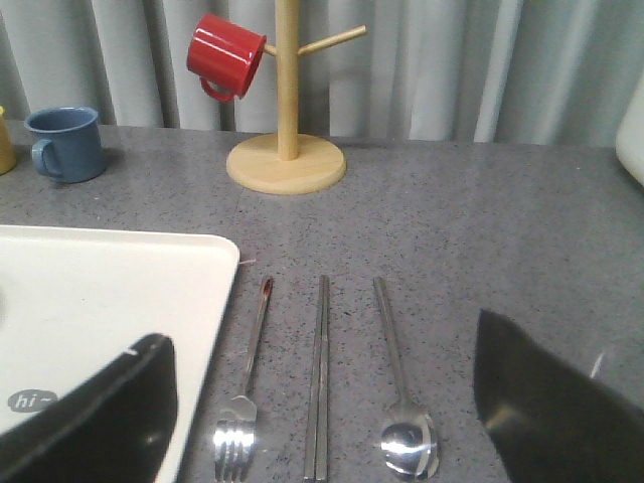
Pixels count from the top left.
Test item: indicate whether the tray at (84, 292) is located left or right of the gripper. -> left
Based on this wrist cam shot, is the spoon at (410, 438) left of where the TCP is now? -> no
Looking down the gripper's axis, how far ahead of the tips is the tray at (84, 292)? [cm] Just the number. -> 27
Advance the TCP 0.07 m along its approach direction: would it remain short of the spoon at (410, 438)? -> yes
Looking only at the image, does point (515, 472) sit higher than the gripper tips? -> no
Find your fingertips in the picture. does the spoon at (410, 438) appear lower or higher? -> lower
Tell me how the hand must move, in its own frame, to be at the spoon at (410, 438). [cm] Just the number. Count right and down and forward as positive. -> (5, 16, 15)
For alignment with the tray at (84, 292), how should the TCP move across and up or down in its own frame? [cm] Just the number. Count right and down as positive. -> (-20, 13)
